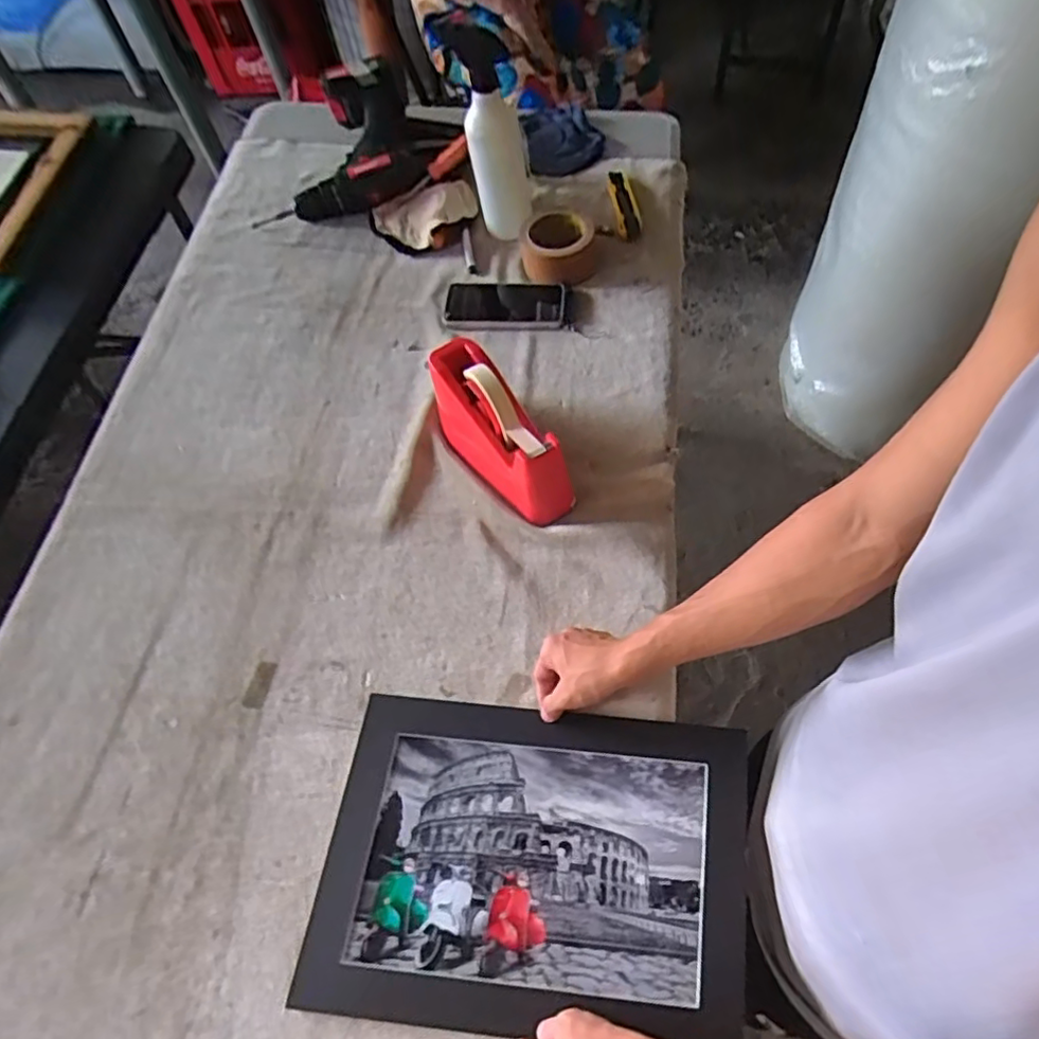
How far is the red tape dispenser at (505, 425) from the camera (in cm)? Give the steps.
Edges: (429, 353), (565, 518)
True size parallel to the image plane ≈ 23.6 cm
Size in pixels = √((565 − 429)² + (518 − 353)²) = 214 px
Focal length ≈ 650 px
Distance from the camera = focal length × true size / size in pixels = 650 × 23.6 / 214 = 71.7 cm
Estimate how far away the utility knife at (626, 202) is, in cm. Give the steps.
Edges: (615, 169), (633, 242)
True size parallel to the image plane ≈ 11.0 cm
Size in pixels = √((633 − 615)² + (242 − 169)²) = 75 px
Distance from the camera = focal length × true size / size in pixels = 650 × 11.0 / 75 = 95.3 cm
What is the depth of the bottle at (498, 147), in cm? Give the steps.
Edges: (474, 26), (511, 244)
True size parallel to the image plane ≈ 29.3 cm
Size in pixels = √((511 − 474)² + (244 − 26)²) = 221 px
Distance from the camera = focal length × true size / size in pixels = 650 × 29.3 / 221 = 86.2 cm
